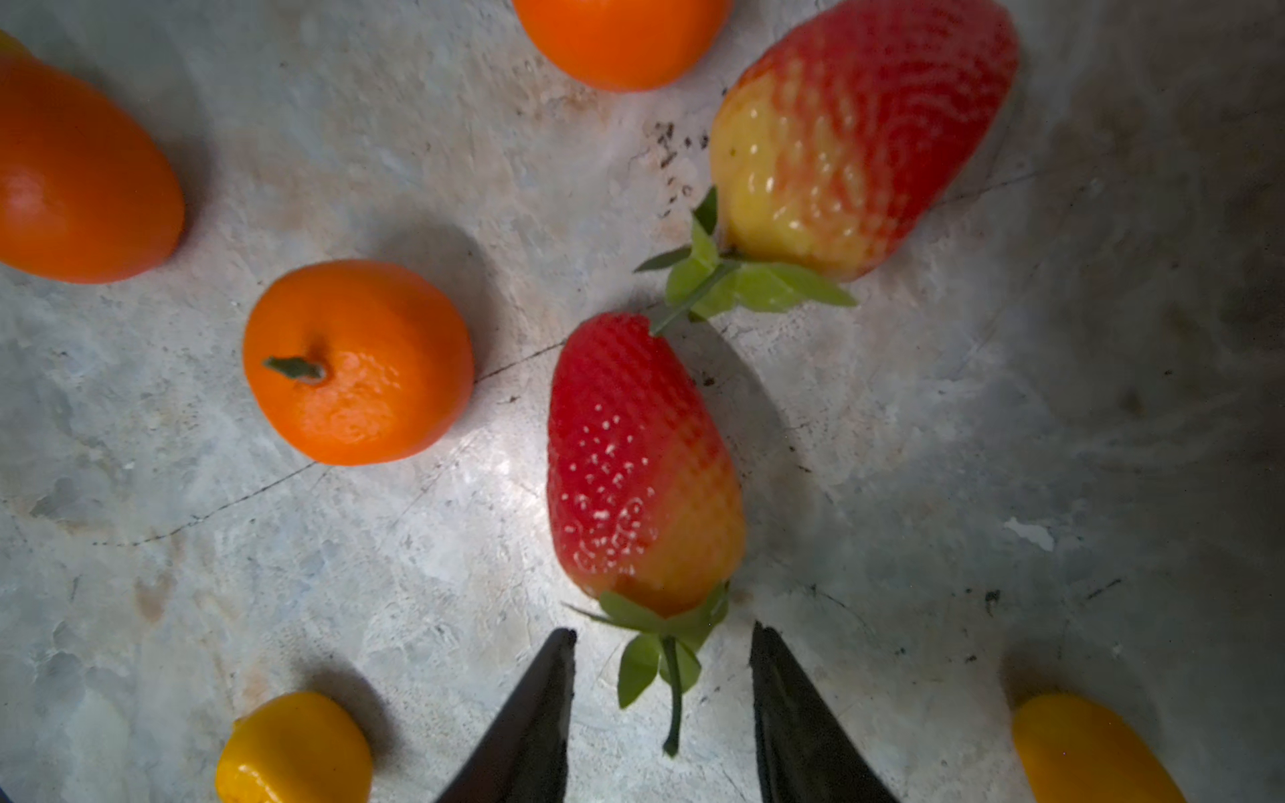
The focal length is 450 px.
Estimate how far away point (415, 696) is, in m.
0.126
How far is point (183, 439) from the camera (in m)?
0.126
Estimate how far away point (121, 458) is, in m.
0.130
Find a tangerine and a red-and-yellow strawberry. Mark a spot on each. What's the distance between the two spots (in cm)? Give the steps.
Tangerine: at (359, 349), depth ≈ 8.9 cm
Red-and-yellow strawberry: at (854, 118), depth ≈ 7.1 cm
Gap in the image plane ≈ 9.5 cm
Depth gap = 8.9 − 7.1 = 1.8 cm
Distance = √(gap in the image plane² + depth gap²) = √(9.5² + 1.8²) = 9.7 cm
